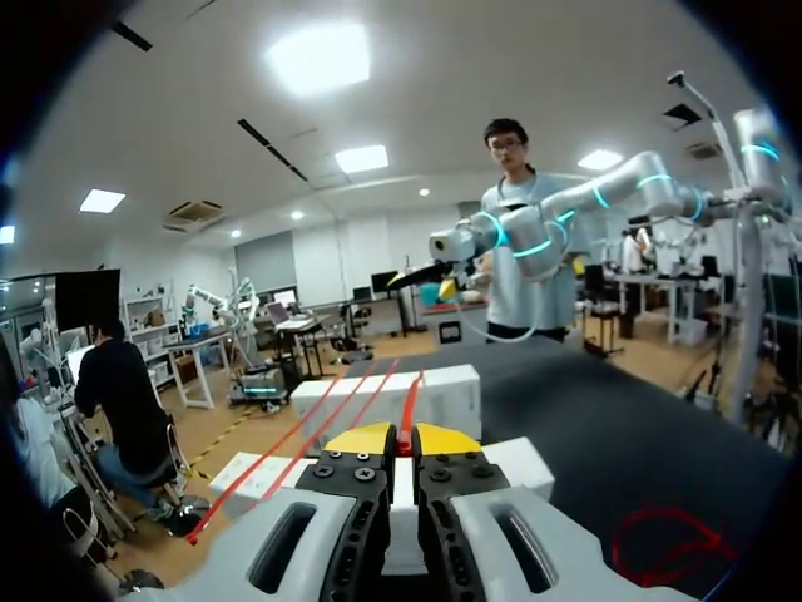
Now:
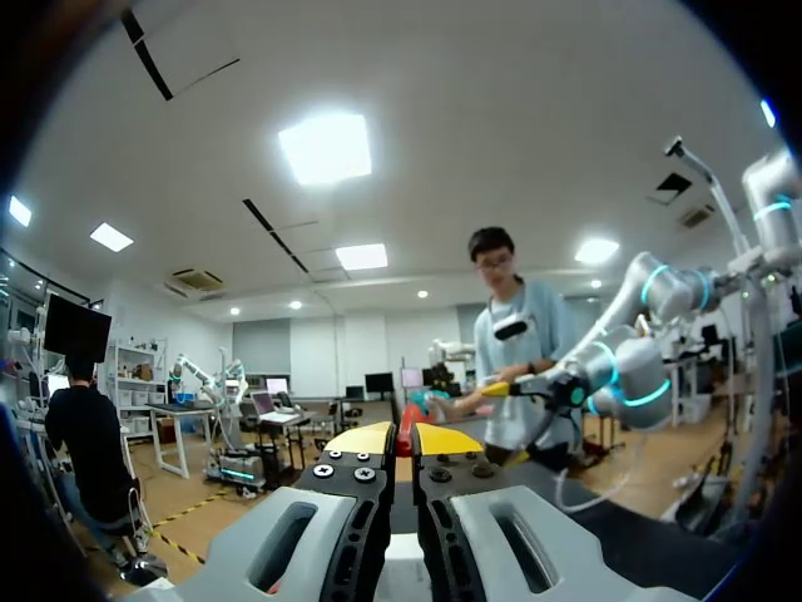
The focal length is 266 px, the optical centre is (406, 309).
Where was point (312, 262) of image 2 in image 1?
[311, 170]
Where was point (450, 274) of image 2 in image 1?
[452, 171]
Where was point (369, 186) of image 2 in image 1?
[367, 90]
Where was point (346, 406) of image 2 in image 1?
[355, 308]
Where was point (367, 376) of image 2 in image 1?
[373, 277]
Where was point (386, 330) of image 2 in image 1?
[389, 230]
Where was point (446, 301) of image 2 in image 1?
[448, 199]
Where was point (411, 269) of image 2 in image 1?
[413, 167]
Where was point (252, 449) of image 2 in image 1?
[271, 363]
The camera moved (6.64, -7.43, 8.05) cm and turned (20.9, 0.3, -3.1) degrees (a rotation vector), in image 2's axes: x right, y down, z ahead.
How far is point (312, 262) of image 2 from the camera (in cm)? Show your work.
Same point in image 1: (311, 170)
Lens distortion: too large to triangulate
Depth by eye ≈ 333.5 cm
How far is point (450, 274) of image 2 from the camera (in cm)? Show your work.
Same point in image 1: (452, 171)
Lens distortion: too large to triangulate
Depth by eye ≈ 402.1 cm
